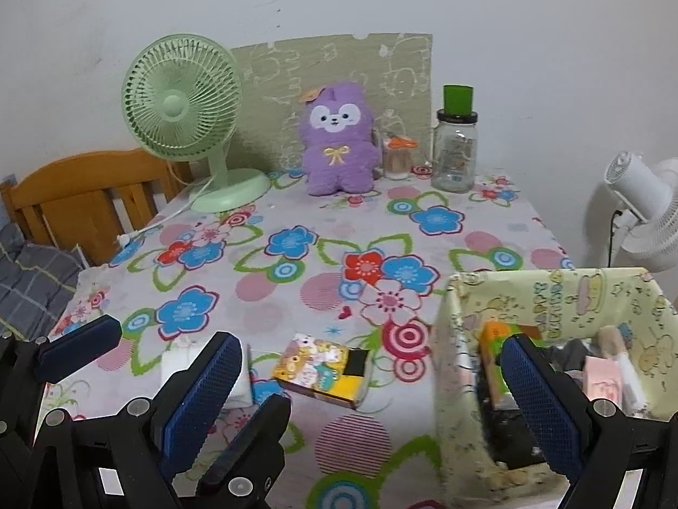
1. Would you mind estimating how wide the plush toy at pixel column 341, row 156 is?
Close to 12.7 cm.
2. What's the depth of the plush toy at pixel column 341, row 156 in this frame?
About 56.7 cm.
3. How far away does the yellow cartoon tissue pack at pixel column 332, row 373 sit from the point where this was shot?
The depth is 25.9 cm.
